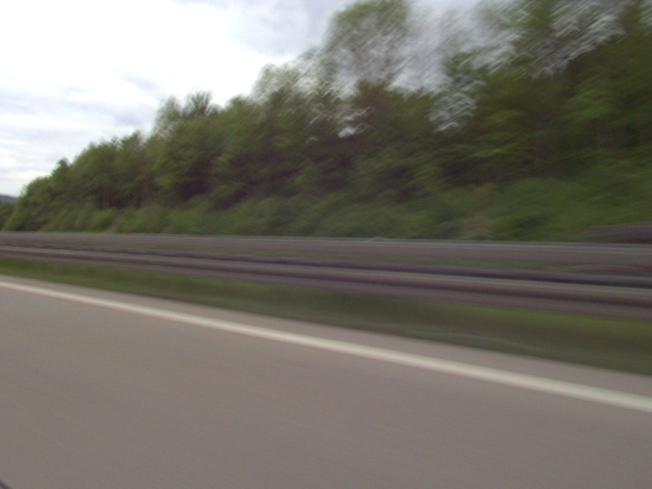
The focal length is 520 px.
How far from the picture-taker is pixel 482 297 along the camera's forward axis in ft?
21.6

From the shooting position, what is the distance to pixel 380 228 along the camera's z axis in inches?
1497

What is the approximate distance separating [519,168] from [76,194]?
206 ft

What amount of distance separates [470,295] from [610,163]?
2943 cm

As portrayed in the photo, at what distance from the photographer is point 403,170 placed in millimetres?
44213

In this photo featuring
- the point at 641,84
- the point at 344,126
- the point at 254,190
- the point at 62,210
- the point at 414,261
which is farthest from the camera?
the point at 62,210

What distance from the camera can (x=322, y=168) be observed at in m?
47.2

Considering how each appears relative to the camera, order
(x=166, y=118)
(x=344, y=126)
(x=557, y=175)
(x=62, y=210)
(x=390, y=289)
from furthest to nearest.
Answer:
(x=62, y=210)
(x=166, y=118)
(x=344, y=126)
(x=557, y=175)
(x=390, y=289)

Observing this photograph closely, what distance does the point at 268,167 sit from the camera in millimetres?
50073

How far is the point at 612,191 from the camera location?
1278 inches

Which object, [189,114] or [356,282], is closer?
[356,282]

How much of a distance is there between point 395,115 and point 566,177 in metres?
13.6

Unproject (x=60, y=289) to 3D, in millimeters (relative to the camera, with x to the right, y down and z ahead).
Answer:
(-5936, 973, 11385)

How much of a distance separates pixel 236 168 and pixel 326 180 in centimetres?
1070

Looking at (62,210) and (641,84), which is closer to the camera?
(641,84)

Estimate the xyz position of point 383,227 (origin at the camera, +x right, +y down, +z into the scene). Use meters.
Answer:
(4.04, -1.25, 37.91)

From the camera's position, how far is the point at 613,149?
1414 inches

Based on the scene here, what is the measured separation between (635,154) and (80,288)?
121ft

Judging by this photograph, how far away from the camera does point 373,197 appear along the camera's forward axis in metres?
44.4

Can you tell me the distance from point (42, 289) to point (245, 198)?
42.5 meters

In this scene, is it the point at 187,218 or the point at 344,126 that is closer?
the point at 344,126

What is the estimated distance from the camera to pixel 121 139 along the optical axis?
75.3m

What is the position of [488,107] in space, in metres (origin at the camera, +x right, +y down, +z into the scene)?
(11.75, -9.70, 38.54)
